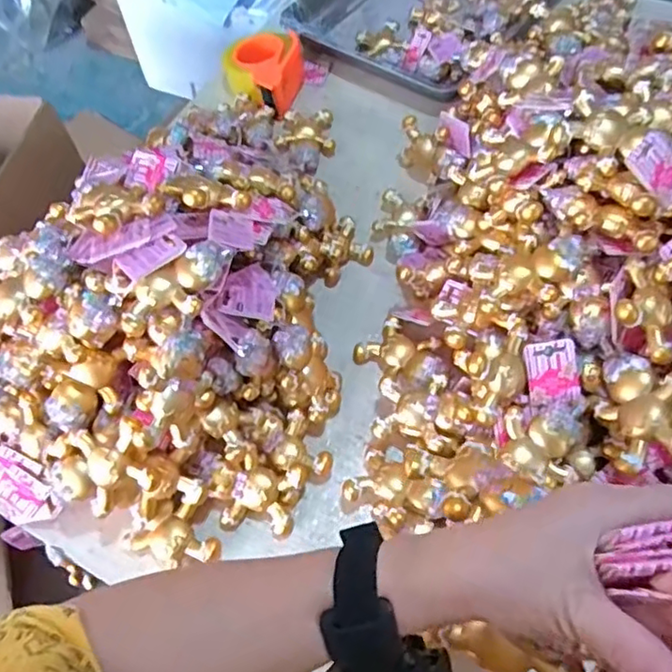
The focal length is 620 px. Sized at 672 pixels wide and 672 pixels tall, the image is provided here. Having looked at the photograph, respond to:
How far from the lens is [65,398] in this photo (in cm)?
60.4

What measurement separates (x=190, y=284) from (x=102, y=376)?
0.442ft

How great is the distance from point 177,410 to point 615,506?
0.381 metres

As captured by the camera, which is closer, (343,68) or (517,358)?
(517,358)

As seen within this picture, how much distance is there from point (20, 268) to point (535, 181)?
0.530 m

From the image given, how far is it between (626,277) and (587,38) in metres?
0.440

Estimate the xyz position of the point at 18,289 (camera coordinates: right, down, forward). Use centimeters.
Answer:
(-31.0, -4.5, 60.0)

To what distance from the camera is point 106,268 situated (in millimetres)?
587

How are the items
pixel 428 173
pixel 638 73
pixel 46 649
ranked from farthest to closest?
pixel 428 173 → pixel 638 73 → pixel 46 649

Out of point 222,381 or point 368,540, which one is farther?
point 222,381

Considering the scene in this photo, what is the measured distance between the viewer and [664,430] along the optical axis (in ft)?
1.741

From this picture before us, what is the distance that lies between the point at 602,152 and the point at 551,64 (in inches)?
7.31

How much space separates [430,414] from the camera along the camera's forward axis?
2.075ft

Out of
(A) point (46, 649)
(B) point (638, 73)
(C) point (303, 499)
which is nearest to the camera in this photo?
(A) point (46, 649)

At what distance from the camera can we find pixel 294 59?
0.932m

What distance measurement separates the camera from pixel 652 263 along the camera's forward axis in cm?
58.5

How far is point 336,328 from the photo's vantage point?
0.771 metres

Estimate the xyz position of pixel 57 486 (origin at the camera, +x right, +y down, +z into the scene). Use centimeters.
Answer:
(-26.1, 14.1, 57.8)

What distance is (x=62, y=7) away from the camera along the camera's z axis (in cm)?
220.7

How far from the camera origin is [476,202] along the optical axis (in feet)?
2.371

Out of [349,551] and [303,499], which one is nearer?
[349,551]

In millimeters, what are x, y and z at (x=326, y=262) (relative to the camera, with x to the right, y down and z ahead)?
(-12, -92, 776)

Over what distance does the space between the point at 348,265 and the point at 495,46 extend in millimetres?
386
